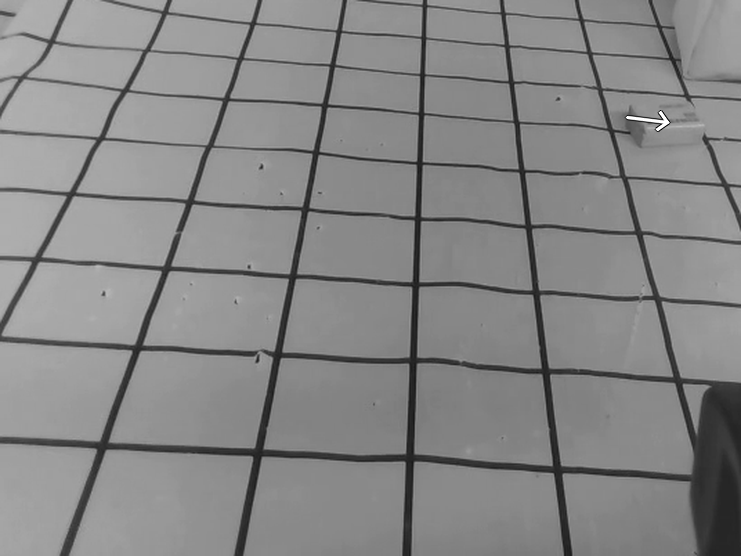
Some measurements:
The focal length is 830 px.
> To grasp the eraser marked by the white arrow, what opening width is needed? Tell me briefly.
My estimate is 0.022 m.
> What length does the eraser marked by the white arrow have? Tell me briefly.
I make the eraser marked by the white arrow about 0.037 m.
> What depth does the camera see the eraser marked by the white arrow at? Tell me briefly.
Looks like 0.412 m.
